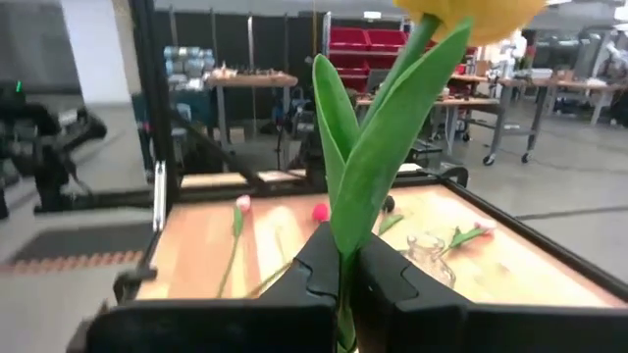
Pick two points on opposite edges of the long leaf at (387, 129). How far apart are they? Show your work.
Actual span: about 1.2 cm
Edges: (372, 121), (412, 142)
Span in pixels = sqrt((412 - 372)^2 + (142 - 121)^2) = 45 px
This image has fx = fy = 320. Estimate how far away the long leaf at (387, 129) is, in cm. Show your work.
Depth = focal length * actual span / span in pixels = 320 * 1.2 / 45 = 8.5 cm
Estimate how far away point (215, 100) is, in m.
2.79
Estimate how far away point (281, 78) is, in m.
2.72
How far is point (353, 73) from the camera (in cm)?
441.4
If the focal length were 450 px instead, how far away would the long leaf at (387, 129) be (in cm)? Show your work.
Depth = focal length * actual span / span in pixels = 450 * 1.2 / 45 = 12.0 cm
